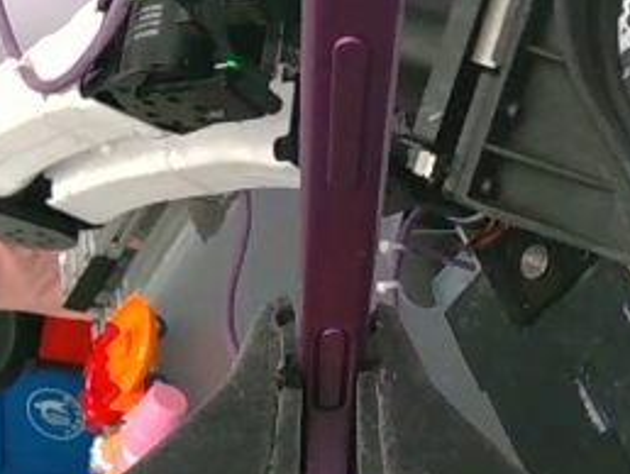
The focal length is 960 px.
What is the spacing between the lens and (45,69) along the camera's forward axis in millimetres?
495

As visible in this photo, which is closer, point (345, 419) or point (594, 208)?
point (345, 419)

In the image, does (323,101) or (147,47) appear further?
(147,47)

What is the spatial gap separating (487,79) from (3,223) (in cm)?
37.9

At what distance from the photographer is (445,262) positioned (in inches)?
23.85

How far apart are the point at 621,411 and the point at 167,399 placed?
0.466 meters

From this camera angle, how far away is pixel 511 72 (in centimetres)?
34.0

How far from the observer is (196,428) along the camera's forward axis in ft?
0.317

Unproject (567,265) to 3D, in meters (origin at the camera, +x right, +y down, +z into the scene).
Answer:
(0.138, 0.015, 0.519)

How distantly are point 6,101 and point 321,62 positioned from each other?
1.529 ft

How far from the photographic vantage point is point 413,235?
64.3cm

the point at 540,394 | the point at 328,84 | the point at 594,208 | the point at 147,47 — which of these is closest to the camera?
the point at 328,84

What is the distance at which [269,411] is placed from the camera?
10.0cm

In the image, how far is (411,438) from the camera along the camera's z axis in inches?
3.63

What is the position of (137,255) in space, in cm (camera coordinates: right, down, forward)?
(-19.2, 1.9, 105.2)

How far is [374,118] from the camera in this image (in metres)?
0.090

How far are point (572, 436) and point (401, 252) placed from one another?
18.7 cm

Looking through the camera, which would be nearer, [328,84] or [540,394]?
[328,84]

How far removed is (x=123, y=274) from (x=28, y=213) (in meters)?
0.476

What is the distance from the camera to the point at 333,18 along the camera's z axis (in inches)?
3.24

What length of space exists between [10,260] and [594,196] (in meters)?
1.220

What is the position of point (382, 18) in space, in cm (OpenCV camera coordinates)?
(0.6, -1.9, 8.2)

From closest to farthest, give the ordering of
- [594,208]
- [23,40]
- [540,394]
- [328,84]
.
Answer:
[328,84] → [594,208] → [540,394] → [23,40]
